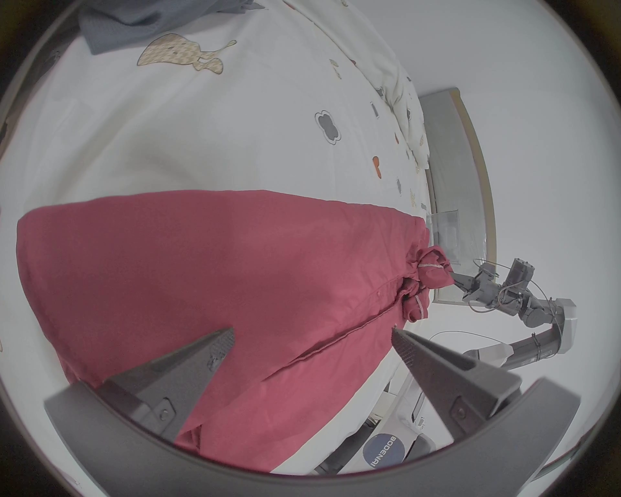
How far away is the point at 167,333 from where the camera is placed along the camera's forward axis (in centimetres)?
6.1

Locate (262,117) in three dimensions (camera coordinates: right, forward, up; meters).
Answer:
(-0.039, 0.112, 0.108)

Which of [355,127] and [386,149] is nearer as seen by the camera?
[355,127]

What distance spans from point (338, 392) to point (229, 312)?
161mm

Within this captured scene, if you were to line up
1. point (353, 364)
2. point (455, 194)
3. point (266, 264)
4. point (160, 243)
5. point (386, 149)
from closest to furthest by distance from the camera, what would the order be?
point (160, 243), point (266, 264), point (353, 364), point (386, 149), point (455, 194)

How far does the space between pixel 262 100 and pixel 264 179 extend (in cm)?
7.5

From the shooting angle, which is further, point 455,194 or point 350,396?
point 455,194

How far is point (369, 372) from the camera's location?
19.9 centimetres

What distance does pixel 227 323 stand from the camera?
0.281ft

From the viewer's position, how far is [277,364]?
4.10 inches

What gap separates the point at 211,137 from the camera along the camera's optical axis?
8.6 centimetres

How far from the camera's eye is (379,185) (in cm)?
27.4

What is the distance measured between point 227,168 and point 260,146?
3.5cm

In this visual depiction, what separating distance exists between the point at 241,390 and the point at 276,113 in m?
0.21

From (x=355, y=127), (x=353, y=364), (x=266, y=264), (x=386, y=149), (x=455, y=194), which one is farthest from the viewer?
(x=455, y=194)

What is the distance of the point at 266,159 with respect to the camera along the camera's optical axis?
0.12 m

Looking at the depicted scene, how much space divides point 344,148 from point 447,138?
1175mm

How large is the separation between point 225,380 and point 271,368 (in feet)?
0.11

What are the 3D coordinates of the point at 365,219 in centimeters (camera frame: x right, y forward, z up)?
(6.3, 18.4, 3.4)

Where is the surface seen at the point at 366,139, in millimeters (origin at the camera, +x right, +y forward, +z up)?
(97, 252, 192)

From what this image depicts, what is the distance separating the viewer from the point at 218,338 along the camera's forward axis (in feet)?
0.23

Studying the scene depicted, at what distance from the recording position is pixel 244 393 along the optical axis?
0.279 feet

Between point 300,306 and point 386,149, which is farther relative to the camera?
point 386,149
